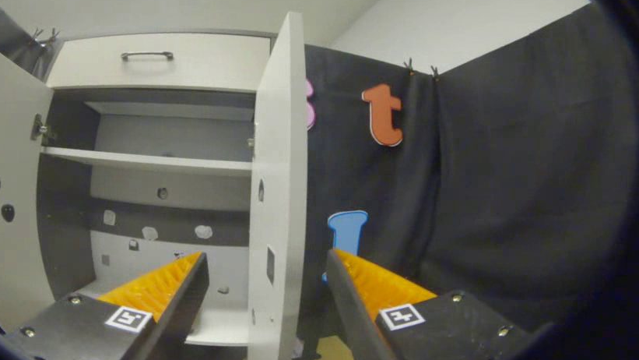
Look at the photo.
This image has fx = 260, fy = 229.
real distance the surface at x=175, y=111 to the surface at x=117, y=281	617 mm
sensor-to-surface at x=425, y=125 distance	876 mm
depth to the surface at x=219, y=139	618 mm
real distance the surface at x=425, y=125 to the surface at x=138, y=225	1037 mm
closest to lens, the surface at x=254, y=35 or the surface at x=283, y=314	the surface at x=283, y=314
viewer distance to the surface at x=138, y=225	549 mm
the surface at x=117, y=281 distance to camera	508 mm
